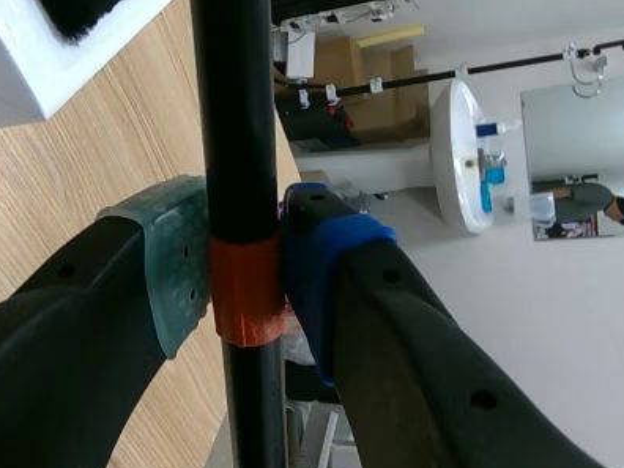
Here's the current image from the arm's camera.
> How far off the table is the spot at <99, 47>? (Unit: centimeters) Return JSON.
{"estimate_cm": 8.4}
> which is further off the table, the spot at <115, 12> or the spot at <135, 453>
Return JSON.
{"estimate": "spot at <115, 12>"}
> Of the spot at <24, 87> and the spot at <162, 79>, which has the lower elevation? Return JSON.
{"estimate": "spot at <162, 79>"}
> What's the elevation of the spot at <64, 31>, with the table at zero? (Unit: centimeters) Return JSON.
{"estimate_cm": 8.4}
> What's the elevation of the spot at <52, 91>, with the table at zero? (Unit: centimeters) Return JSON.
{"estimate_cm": 8.1}
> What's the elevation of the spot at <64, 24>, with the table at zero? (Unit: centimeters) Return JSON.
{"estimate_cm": 8.5}
